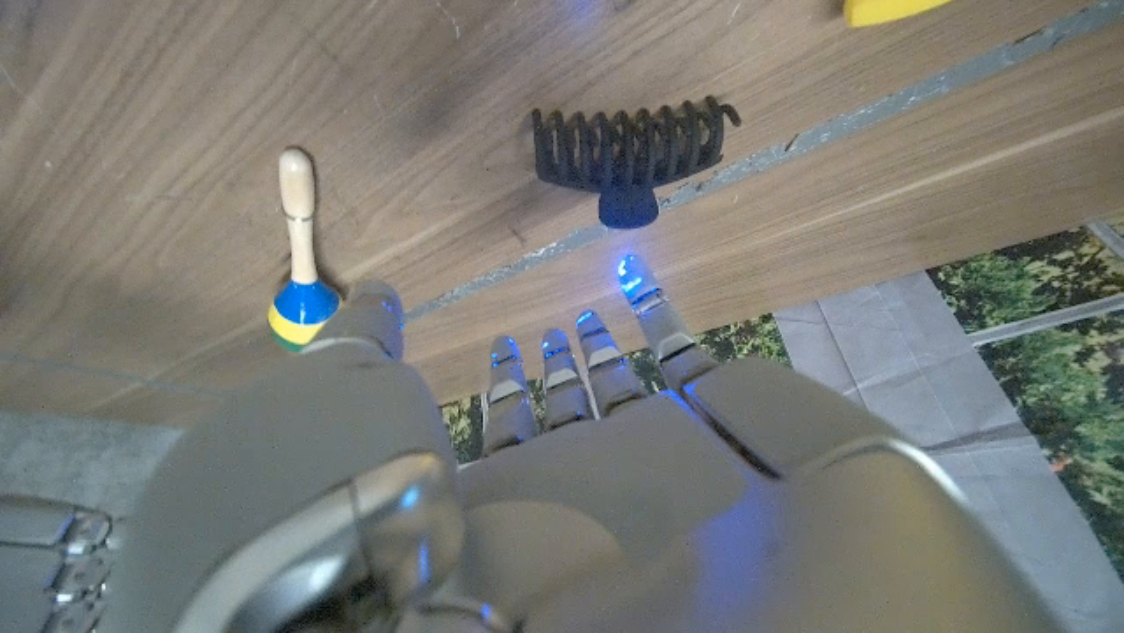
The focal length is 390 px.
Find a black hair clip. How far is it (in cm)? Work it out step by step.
Position in the image: (622, 145)
Opposite edges: (536, 172), (720, 157)
Span in pixels = √((720 - 536)² + (172 - 157)²) = 185 px
Physical span ≈ 10.5 cm
Depth = focal length × physical span / span in pixels = 390 × 10.5 / 185 = 22.1 cm
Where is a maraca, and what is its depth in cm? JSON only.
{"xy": [299, 264], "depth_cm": 28.1}
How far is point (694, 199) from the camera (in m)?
0.294
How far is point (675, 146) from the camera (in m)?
0.216
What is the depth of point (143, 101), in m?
0.197
